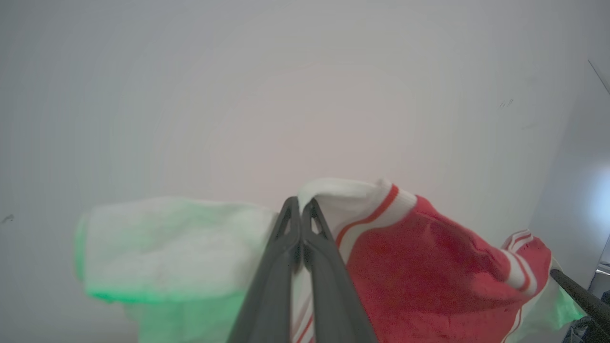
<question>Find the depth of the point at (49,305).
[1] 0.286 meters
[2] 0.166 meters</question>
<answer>[2] 0.166 meters</answer>
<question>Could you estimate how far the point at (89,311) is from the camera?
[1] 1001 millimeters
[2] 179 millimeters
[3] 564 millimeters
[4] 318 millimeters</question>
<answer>[2] 179 millimeters</answer>
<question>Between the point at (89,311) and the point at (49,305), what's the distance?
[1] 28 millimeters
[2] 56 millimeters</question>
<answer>[1] 28 millimeters</answer>
